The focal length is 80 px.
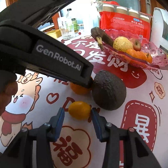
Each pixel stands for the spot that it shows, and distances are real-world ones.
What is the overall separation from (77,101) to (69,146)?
79 millimetres

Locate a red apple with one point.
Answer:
(136, 43)

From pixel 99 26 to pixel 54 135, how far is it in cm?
44.5

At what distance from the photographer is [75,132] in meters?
0.113

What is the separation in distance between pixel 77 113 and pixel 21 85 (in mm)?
210

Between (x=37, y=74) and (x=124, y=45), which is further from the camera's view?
(x=37, y=74)

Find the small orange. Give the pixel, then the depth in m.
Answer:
(79, 110), 0.112 m

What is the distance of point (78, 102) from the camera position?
12.0 centimetres

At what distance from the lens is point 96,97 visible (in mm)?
114

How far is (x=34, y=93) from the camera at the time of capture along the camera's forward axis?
17.2 centimetres

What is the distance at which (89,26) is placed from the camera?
375 mm

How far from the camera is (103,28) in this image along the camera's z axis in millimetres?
311

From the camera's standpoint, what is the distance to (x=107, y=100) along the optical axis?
101 mm

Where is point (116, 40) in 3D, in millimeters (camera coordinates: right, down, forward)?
(93, -122, 182)

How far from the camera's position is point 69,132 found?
113mm

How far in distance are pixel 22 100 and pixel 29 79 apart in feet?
0.248

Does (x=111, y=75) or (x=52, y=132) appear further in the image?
(x=111, y=75)

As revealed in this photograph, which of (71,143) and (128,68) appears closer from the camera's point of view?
(71,143)

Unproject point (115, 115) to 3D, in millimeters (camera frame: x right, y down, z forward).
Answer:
(57, 56, 126)
